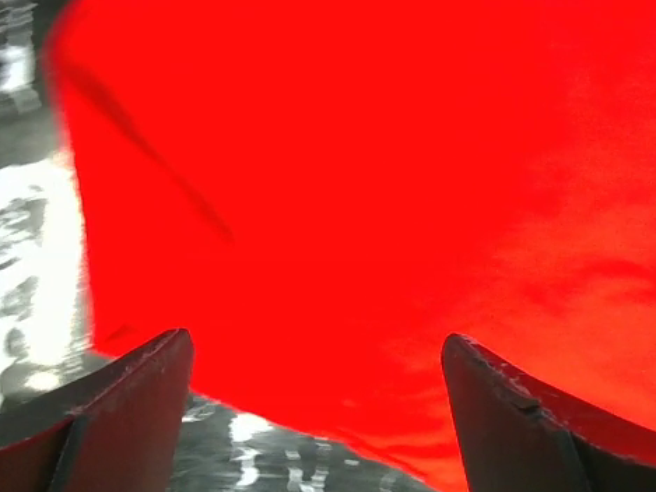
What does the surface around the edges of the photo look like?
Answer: Dark and shiny, with bright reflections
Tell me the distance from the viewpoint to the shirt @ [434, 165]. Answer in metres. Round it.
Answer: Maybe 0.23 meters.
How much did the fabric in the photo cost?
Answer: The photo doesn't show its price
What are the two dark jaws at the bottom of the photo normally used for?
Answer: Gripping and picking things up
